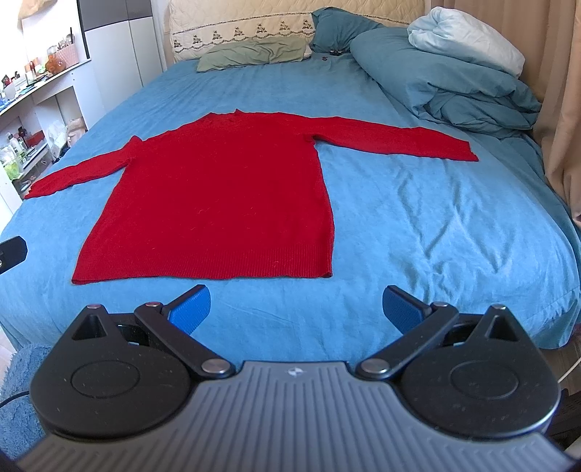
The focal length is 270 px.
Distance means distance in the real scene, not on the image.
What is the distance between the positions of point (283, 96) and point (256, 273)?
74.0 centimetres

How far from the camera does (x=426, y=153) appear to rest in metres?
0.545

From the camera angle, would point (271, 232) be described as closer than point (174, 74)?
Yes

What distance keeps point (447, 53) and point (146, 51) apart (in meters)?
1.895

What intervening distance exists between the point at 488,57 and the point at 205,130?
878 mm

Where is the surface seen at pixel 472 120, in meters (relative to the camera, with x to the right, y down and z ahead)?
(0.524, -0.324, 0.626)

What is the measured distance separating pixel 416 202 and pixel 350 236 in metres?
0.151

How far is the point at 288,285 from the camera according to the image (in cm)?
32.2

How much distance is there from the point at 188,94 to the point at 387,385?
3.994 ft

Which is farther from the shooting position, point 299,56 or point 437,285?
point 299,56

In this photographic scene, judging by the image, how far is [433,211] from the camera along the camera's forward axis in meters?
0.414

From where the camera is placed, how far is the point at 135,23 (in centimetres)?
117.8

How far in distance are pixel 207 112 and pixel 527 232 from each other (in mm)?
916

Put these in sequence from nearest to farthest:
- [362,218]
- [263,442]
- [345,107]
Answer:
[263,442] → [362,218] → [345,107]

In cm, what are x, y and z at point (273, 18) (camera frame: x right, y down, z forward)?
(-14.3, -141.9, 141.1)

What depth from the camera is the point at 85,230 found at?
1.321 ft

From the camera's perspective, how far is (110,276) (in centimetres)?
32.6

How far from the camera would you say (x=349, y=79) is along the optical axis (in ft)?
3.329

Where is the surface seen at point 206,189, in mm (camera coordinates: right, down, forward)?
(-158, -72, 465)

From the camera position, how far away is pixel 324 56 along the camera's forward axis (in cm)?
141.0

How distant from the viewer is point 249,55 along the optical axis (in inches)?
50.25

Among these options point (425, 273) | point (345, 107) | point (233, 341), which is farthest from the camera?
point (345, 107)
